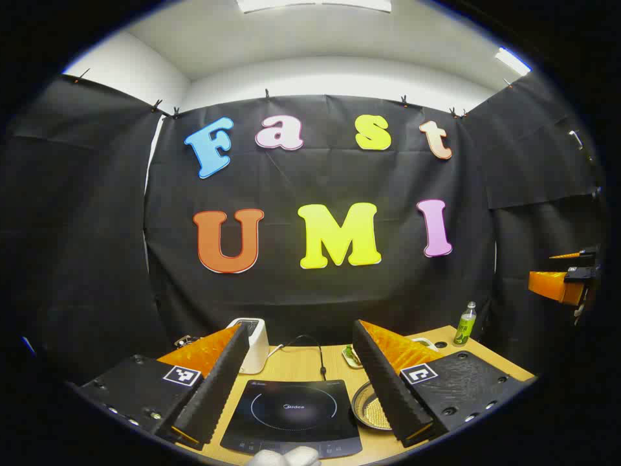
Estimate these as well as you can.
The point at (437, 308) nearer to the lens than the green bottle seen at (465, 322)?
No

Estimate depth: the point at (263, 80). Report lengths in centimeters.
86.0 cm

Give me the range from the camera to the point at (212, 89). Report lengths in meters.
0.843 m

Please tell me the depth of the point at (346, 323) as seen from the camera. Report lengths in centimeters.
77.3 cm

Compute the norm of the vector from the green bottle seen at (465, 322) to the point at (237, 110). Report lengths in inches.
55.0 in

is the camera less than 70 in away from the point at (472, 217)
Yes

